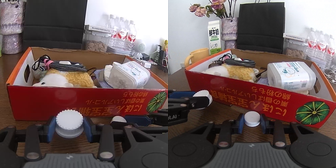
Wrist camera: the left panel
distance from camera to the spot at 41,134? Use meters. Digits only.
0.093
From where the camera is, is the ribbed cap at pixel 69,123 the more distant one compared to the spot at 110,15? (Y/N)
N
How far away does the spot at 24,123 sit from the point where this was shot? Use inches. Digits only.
7.2
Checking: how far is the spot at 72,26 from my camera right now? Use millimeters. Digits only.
479
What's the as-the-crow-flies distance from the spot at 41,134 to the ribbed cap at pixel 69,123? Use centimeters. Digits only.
4.6
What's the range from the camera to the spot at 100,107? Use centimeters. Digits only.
20.5
